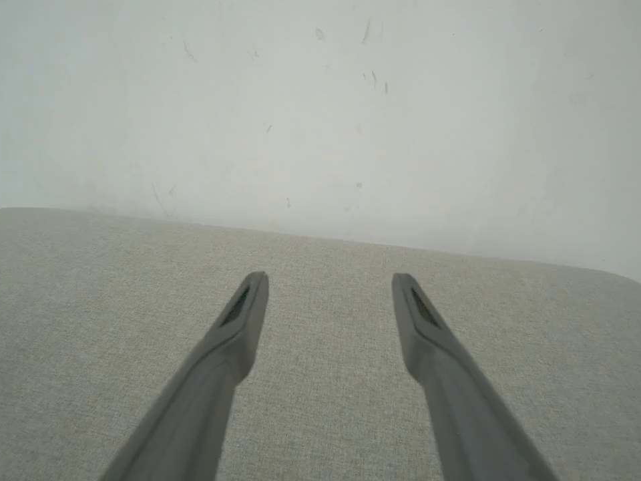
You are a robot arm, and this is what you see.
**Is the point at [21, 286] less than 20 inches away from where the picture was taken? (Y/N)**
Y

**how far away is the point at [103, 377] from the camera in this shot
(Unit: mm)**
258 millimetres

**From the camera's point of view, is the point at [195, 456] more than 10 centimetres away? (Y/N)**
N

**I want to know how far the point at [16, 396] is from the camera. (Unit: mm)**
242 millimetres

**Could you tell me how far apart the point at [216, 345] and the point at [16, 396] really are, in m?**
0.276 metres

